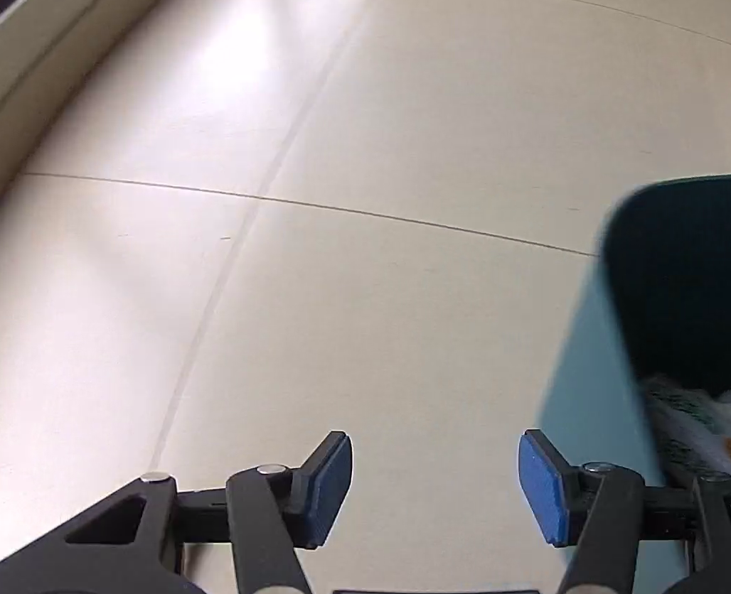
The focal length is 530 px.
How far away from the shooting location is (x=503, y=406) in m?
0.450

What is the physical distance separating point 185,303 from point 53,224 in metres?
0.273

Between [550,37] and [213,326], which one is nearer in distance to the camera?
[213,326]

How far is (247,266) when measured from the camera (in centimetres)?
55.6

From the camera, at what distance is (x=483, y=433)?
0.441m

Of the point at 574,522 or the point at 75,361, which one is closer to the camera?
the point at 574,522

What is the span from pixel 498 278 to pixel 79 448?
46.2 centimetres

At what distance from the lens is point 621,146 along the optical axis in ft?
1.932

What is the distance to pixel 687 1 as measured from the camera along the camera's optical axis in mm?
775

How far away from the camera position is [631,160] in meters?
0.577

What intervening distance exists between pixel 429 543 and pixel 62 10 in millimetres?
942

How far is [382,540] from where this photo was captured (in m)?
0.406

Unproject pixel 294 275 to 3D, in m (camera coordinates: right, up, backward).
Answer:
(-0.073, 0.022, -0.544)

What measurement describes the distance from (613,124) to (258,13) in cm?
61.5

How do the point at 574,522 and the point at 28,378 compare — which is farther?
the point at 28,378

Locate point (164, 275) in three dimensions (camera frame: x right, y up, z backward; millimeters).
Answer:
(-224, 24, -564)

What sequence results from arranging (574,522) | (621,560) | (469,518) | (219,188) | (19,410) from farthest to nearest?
(219,188), (19,410), (469,518), (574,522), (621,560)

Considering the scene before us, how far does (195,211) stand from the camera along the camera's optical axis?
1.984 ft

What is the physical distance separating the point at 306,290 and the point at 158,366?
0.170 m

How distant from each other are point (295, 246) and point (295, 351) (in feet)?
0.394

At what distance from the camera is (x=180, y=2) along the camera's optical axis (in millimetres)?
893

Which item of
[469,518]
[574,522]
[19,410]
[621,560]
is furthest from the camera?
[19,410]

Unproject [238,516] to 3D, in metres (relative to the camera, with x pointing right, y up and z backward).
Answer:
(-0.022, -0.036, -0.082)
